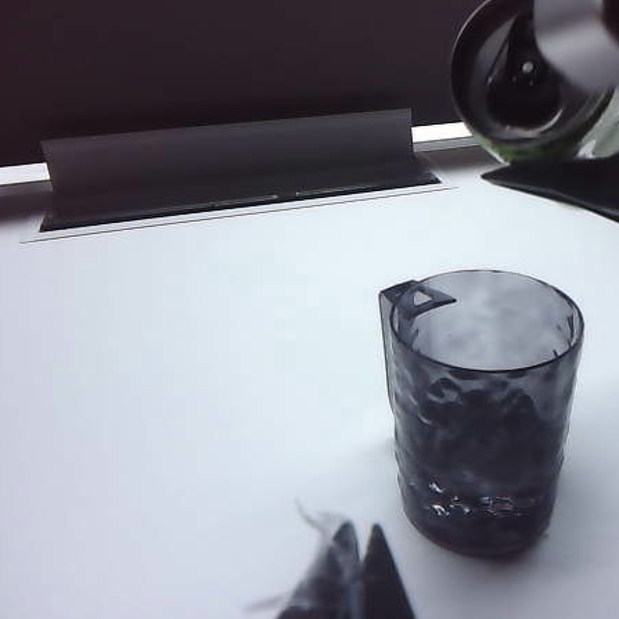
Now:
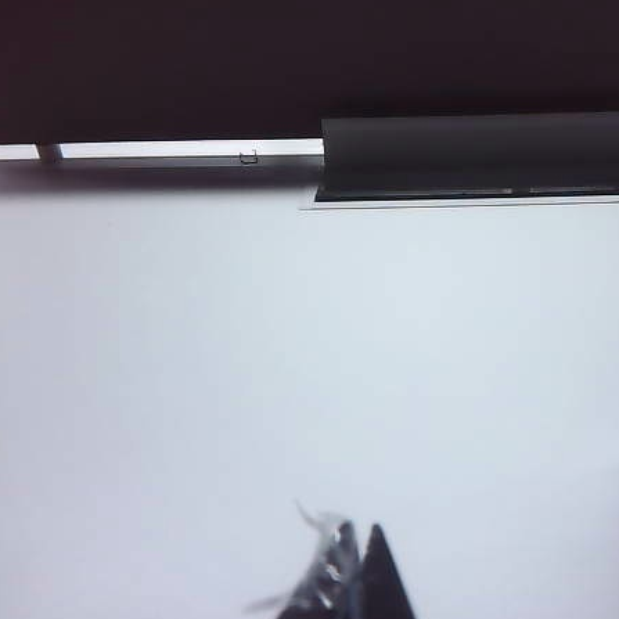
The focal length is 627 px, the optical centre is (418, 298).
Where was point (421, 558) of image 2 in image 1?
[143, 594]
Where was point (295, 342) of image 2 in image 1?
[7, 392]
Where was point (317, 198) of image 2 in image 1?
[43, 228]
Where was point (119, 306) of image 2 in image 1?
out of view
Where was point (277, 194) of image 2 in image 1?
out of view
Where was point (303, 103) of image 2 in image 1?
[16, 125]
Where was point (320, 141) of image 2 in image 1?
[45, 166]
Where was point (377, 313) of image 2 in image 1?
[108, 345]
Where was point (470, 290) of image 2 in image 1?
[213, 304]
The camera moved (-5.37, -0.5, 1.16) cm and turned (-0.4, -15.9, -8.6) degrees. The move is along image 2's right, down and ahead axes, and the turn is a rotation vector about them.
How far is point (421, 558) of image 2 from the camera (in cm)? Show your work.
Same point in image 1: (143, 594)
Lens distortion: small
With the camera's turn undone = (143, 594) rotated by (0.4, 15.9, 8.6) degrees = (296, 536)
Parallax in x = 296 − 421 = -125 px
Pixels from centre = 296 − 418 = -122 px
Depth = (focal length × move right − pixels from centre × move ahead) / parallax = (627 × (-5.37) − (-122) × 1.16) / (-125) = (-3366.99 − (-141.52)) / (-125) = -3225.47 / (-125) = 25.8 cm
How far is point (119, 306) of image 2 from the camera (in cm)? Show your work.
Same point in image 1: out of view, so can't triangulate
Depth ≈ 44.4 cm
